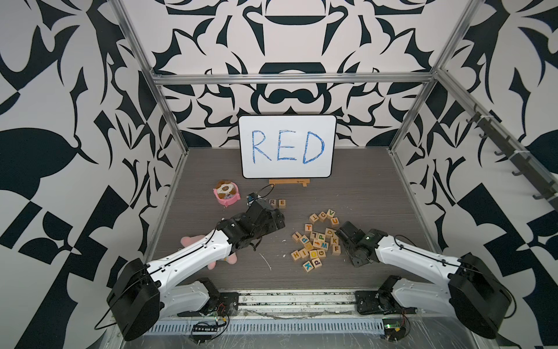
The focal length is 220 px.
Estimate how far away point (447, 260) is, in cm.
47.6
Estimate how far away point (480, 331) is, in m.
0.428
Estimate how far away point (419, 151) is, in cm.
105.7
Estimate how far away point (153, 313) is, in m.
0.421
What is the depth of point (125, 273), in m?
0.426
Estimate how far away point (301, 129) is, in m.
0.946
